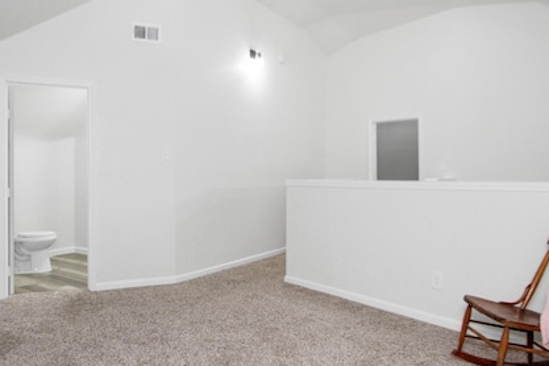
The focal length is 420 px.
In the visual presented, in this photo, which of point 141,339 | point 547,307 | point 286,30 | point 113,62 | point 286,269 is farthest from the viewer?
point 286,30

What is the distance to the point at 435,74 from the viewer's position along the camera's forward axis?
526 centimetres

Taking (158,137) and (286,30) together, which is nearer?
(158,137)

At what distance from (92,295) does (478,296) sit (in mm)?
2890

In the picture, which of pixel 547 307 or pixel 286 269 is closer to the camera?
pixel 547 307

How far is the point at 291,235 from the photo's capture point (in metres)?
4.06

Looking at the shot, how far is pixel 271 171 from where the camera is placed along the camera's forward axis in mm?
5203

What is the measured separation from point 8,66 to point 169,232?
1960 millimetres

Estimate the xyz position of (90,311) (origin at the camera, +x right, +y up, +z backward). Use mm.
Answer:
(-1375, -949, -3132)

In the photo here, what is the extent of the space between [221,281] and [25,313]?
5.44 ft

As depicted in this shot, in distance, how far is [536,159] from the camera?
4.69m

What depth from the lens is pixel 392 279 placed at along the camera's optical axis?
3284 millimetres

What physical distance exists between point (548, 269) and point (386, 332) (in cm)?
101

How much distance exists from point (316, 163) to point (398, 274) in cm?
301

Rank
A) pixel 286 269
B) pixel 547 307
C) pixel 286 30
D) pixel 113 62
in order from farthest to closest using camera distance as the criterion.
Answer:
pixel 286 30, pixel 286 269, pixel 113 62, pixel 547 307

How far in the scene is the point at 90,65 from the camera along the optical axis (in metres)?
3.52

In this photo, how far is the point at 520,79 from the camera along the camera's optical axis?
4745 mm

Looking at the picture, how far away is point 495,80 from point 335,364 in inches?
154

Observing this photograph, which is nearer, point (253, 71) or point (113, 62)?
point (113, 62)

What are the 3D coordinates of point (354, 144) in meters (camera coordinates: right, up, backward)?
(1.10, 0.55, -5.97)

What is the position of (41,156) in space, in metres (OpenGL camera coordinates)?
(-3.13, 0.36, -5.44)

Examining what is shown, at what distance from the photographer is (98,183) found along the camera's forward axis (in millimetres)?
3576

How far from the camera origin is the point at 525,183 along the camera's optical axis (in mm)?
2652
